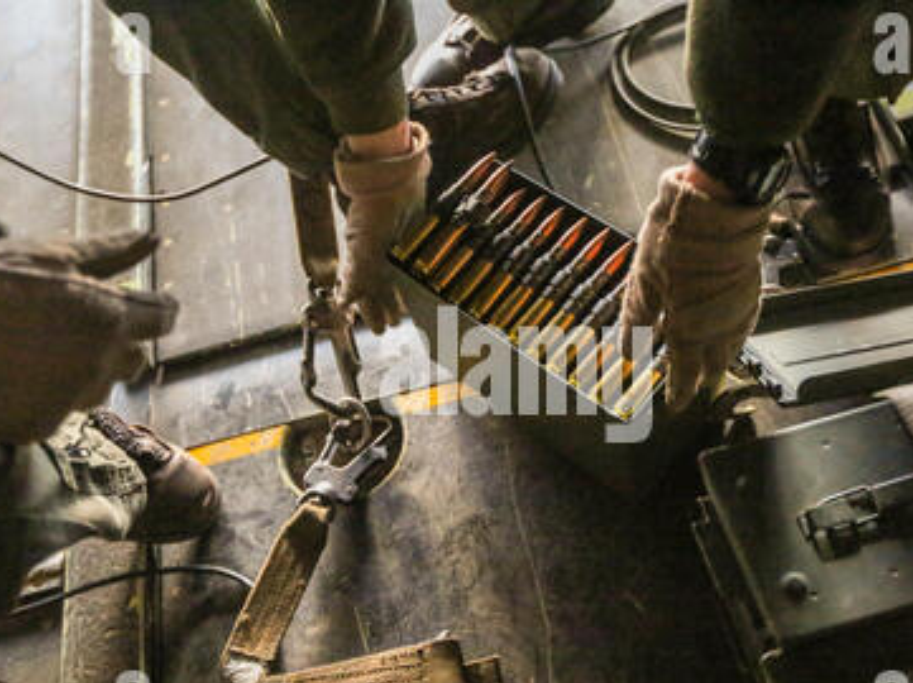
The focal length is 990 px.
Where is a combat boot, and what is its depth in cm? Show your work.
Position in the image: (843, 183)
Edge pixels: (833, 99), (848, 256)
Span in the image = √((848 - 833)² + (256 - 99)²) = 158 px
Physical span ≈ 14.3 cm
Depth = focal length · physical span / span in the image = 990 · 14.3 / 158 = 89.6 cm
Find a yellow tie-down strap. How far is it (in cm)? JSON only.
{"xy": [332, 676], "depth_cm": 74.8}
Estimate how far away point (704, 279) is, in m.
0.639
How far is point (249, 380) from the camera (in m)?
0.978
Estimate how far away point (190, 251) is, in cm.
106.9
